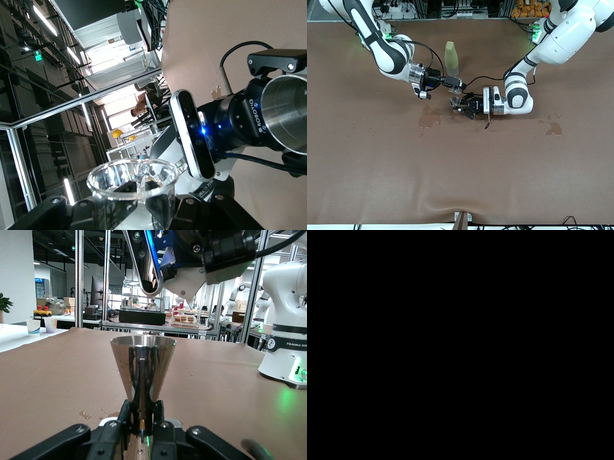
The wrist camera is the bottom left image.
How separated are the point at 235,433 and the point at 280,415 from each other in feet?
0.517

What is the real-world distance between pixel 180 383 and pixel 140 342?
43.7cm

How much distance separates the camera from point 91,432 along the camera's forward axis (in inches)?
4.63

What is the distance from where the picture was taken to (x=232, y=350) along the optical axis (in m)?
1.059

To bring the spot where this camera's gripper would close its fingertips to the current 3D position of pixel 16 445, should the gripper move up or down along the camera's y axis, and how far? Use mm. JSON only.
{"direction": "down", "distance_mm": 81}

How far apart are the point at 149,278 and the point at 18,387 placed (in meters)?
0.402

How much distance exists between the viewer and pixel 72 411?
0.361 m

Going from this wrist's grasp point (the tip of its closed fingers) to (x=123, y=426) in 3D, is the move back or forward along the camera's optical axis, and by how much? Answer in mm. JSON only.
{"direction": "back", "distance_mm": 41}

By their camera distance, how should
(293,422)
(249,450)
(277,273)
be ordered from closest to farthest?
1. (249,450)
2. (293,422)
3. (277,273)

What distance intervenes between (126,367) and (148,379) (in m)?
0.015

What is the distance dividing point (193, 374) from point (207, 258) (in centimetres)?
47.9

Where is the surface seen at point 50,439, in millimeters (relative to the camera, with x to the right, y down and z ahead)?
(-58, 51, 102)

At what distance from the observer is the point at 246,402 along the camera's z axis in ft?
1.515

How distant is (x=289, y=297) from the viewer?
584mm

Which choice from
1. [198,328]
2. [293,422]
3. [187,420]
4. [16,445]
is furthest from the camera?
[198,328]

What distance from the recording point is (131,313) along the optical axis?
1872 mm

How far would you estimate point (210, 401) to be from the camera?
1.497 ft

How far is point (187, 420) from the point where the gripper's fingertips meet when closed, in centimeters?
23.2

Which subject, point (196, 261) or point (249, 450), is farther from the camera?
point (249, 450)

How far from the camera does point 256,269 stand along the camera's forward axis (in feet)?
3.893

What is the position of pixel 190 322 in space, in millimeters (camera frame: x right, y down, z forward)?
(414, -283, 2162)

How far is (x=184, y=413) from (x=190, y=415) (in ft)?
0.037

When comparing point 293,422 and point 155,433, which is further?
point 293,422

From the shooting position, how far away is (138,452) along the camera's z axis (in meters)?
0.116

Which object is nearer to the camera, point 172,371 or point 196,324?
point 172,371

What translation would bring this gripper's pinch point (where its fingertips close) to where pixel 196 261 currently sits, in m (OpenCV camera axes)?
(0.059, -0.165, 0.057)

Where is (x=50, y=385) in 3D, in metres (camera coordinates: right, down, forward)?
(-0.258, 0.095, 0.456)
